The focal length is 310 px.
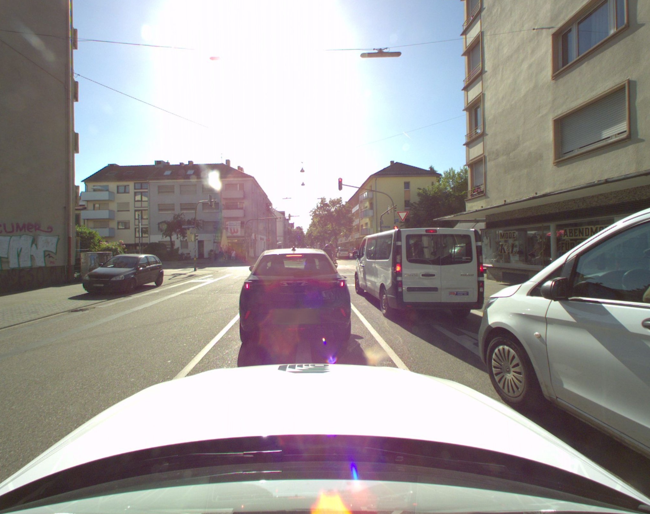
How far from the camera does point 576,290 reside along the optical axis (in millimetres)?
2627

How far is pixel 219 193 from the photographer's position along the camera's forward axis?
1802 inches

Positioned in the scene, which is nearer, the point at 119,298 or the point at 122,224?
the point at 119,298

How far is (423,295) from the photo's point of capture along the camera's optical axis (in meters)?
6.42

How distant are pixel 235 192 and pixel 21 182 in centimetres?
3437

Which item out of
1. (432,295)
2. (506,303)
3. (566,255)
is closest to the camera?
(566,255)

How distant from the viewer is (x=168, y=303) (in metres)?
8.90

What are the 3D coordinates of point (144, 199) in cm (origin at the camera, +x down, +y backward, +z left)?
(-943, -4831, 2982)

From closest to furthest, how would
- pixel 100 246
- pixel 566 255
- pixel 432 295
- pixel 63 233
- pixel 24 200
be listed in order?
pixel 566 255
pixel 432 295
pixel 24 200
pixel 63 233
pixel 100 246

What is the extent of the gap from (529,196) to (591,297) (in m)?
9.02

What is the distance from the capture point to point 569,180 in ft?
33.3

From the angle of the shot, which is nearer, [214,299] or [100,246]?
[214,299]

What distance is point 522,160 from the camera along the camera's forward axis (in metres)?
12.1

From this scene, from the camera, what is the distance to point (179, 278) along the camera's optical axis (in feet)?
55.4

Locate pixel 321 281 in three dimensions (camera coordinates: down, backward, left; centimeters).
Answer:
(35, -477, 8)

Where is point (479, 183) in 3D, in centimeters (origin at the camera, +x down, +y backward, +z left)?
(-350, -1541, -728)

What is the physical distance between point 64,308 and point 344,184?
18118mm

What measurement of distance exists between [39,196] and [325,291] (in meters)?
14.2

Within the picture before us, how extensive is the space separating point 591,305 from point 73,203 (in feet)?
59.7

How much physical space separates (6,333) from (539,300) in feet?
28.4

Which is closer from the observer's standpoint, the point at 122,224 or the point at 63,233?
the point at 63,233

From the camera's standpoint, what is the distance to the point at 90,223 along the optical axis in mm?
44643

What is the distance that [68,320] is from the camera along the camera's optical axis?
22.3 ft
